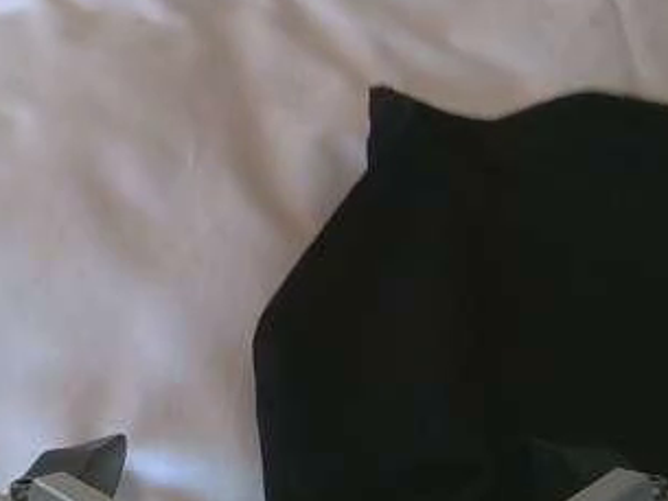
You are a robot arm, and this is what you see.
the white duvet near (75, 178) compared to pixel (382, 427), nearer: pixel (382, 427)
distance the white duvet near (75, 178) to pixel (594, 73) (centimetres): 25.9
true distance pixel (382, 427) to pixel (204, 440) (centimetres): 4.7
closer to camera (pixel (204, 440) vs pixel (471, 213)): pixel (204, 440)
